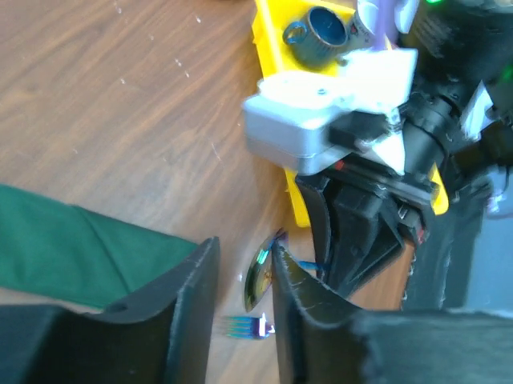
From the end effector fingertips to the fork near (239,327) it is 23.5 cm.
Distance from the claw tips to the cloth near (77,255) is estimated at 22.1 cm.
